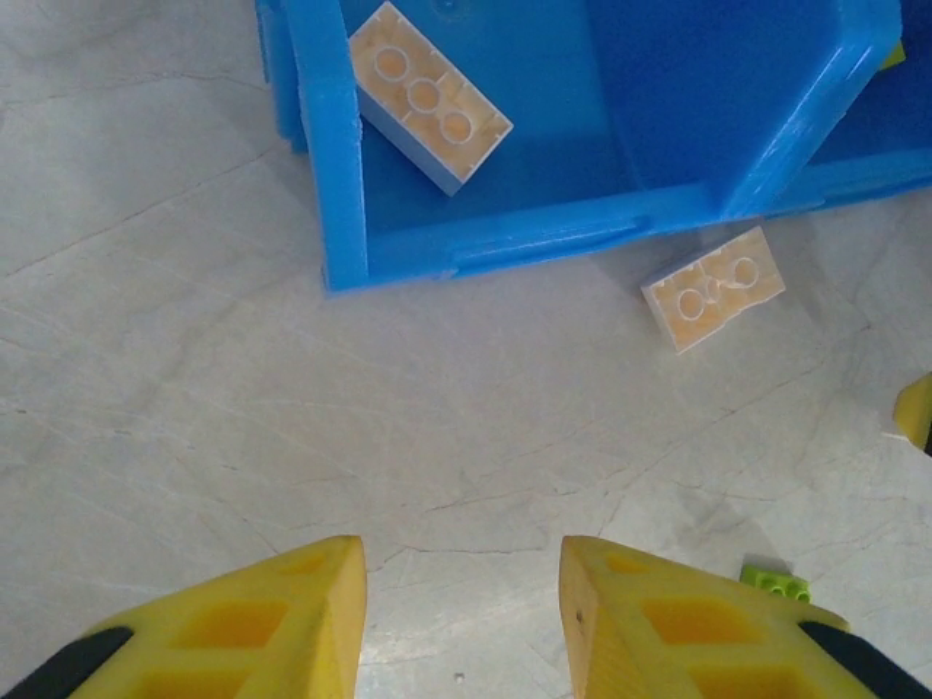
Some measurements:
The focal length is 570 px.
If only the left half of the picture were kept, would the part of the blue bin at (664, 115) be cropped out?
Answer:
yes
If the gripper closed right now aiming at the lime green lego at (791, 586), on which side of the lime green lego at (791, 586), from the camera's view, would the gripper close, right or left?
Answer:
left
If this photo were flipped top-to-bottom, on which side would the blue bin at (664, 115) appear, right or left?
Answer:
right
